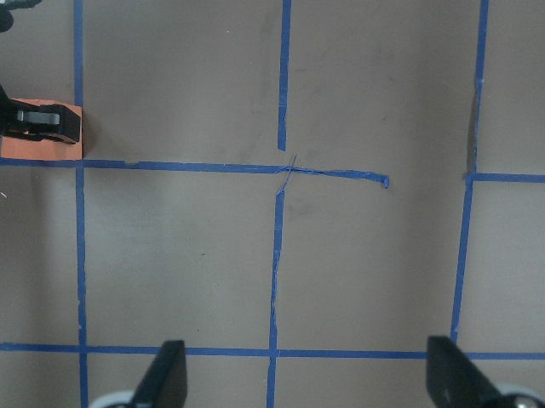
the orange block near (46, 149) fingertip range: 414 mm
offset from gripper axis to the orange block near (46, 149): left: 274 mm / up: 91 mm
